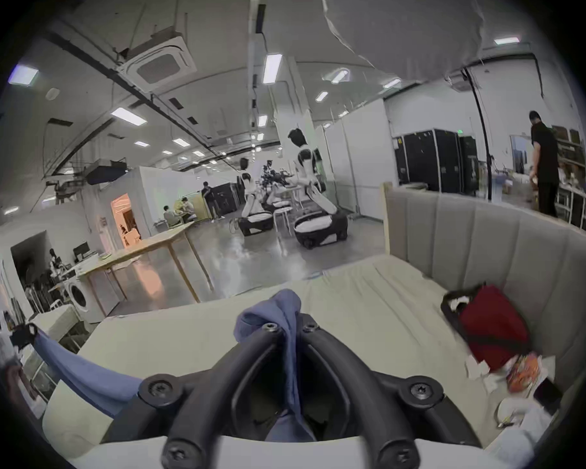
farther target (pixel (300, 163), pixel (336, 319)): Pixel (300, 163)
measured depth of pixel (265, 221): 3.57 metres
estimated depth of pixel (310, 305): 0.69 metres
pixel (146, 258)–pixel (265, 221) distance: 4.09 metres
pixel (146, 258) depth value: 4.36 metres
